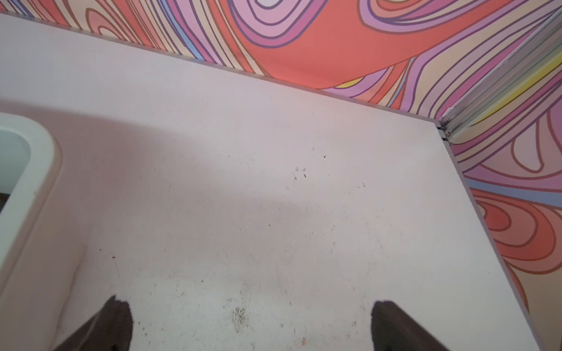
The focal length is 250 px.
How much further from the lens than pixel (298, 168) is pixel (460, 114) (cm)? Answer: 19.2 cm.
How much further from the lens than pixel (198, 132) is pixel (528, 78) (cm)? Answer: 11.7 cm.
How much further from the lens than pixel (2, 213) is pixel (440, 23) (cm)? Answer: 34.0 cm.
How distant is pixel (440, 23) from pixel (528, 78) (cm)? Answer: 17.2 cm.
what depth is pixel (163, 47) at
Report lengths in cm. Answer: 44.3 cm.
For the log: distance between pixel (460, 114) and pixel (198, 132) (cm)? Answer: 54.7 cm.
